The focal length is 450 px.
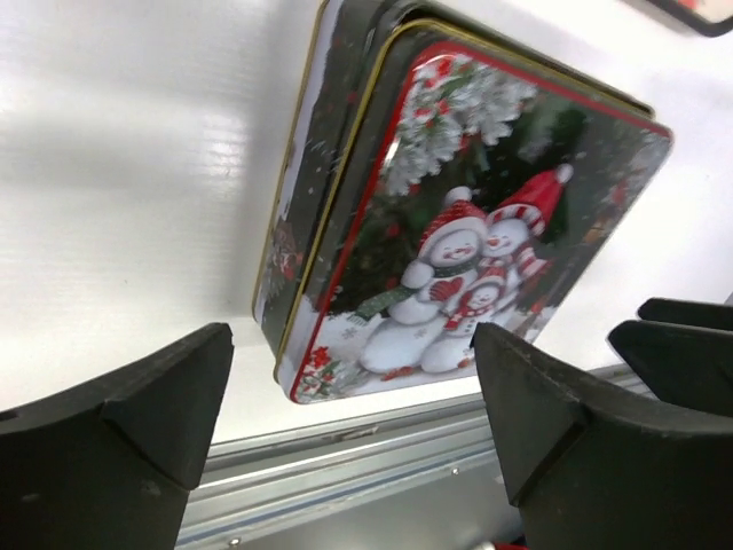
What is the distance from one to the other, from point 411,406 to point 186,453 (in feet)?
0.937

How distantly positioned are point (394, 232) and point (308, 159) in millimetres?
49

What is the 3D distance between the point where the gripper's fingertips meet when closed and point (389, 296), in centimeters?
4.4

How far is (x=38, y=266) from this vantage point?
0.178 meters

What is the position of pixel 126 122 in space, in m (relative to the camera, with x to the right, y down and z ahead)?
(-0.090, -0.059, 0.165)

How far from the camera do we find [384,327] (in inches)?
7.92

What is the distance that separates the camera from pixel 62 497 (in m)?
0.068

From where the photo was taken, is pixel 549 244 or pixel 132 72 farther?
pixel 549 244

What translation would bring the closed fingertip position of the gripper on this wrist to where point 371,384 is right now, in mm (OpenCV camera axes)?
(7, 36, 78)

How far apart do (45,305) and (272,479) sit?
0.222m

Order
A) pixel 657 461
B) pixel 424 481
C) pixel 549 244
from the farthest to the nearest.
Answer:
1. pixel 424 481
2. pixel 549 244
3. pixel 657 461

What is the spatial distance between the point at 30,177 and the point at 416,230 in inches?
5.59

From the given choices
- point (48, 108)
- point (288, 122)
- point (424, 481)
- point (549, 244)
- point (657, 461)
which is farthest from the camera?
point (424, 481)

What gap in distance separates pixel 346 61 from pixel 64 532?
0.152 m

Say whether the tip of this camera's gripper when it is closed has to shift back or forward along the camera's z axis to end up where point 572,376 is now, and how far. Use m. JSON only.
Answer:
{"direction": "back", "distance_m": 0.055}

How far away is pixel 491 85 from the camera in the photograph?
0.486 ft

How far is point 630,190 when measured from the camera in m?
0.228

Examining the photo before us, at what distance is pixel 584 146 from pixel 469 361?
0.429 feet

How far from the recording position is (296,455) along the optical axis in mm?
347

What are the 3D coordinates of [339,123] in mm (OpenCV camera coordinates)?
(-11, -56, 160)

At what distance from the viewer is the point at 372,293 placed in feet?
0.603

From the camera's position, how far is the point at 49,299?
0.187 meters

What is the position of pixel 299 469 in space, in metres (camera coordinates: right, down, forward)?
(-0.056, 0.148, 0.353)

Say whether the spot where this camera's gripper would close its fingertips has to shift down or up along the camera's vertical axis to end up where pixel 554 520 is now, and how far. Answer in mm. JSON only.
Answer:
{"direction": "down", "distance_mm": 31}

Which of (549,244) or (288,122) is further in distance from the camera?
(549,244)

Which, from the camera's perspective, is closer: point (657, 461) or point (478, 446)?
point (657, 461)

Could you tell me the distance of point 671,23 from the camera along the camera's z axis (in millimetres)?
272
